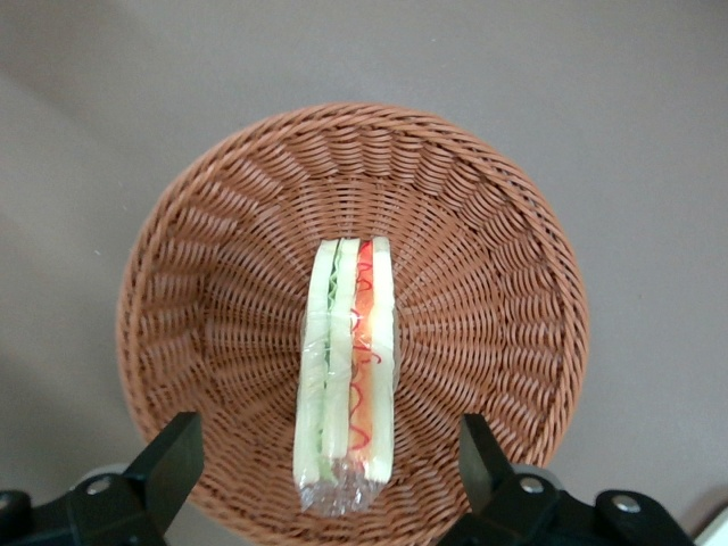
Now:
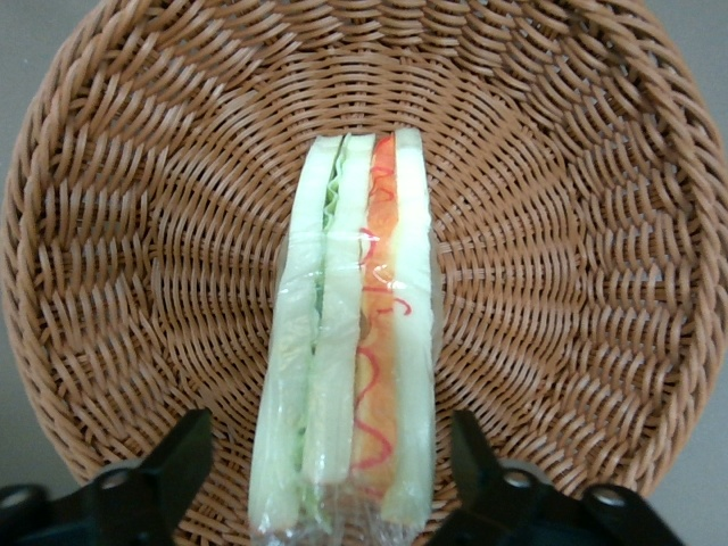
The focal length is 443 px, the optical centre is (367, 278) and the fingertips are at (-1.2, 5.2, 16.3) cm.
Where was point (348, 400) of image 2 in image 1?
[345, 413]
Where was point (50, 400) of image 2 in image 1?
[147, 418]
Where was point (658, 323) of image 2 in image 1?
[545, 360]
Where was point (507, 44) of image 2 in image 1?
[445, 181]
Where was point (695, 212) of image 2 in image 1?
[559, 292]
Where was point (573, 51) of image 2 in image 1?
[483, 191]
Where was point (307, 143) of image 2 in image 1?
[314, 242]
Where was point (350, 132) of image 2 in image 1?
[343, 236]
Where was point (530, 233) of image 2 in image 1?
[465, 300]
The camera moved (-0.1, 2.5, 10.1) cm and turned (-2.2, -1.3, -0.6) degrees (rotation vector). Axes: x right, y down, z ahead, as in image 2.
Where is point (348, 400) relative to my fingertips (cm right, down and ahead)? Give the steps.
Same point in image 1: (345, 413)
Lens distortion: small
Without the rotation = (345, 413) rotated by (2.2, 1.3, 0.6) degrees = (354, 394)
Disparity in x = 354 - 348 = 6 px, too small to triangulate
Depth by eye ≈ 12.0 cm
Right of the camera = (x - centre x) · depth / focal length = (348 - 367) · 12.0 / 443 = -0.5 cm
Down from the camera = (y - centre y) · depth / focal length = (400 - 278) · 12.0 / 443 = 3.3 cm
Offset = (right, down, depth) - fingertips = (-0.5, 3.3, 12.0) - (-1.2, 5.2, 16.3) = (0.7, -1.9, -4.3) cm
Is that point where the fingertips would close? no
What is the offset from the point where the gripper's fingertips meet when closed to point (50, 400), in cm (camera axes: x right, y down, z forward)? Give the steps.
Same point in image 1: (147, 418)
Lens distortion: small
Without the rotation = (147, 418) rotated by (2.2, 1.3, 0.6) degrees = (160, 396)
Disparity in x = 160 - 50 = 110 px
Pixels from centre = 160 - 367 = -207 px
Depth = (focal length · move right - pixels from centre · move ahead) / disparity = (443 · (-0.1) - (-207) · 10.1) / 110 = (-44.3 - (-2090.7)) / 110 = 2046.4 / 110 = 18.6 cm
Right of the camera = (x - centre x) · depth / focal length = (50 - 367) · 18.6 / 443 = -13.3 cm
Down from the camera = (y - centre y) · depth / focal length = (400 - 278) · 18.6 / 443 = 5.1 cm
Offset = (right, down, depth) - fingertips = (-13.3, 5.1, 18.6) - (-1.2, 5.2, 16.3) = (-12.1, -0.1, 2.3) cm
Is that point where the fingertips would close? no
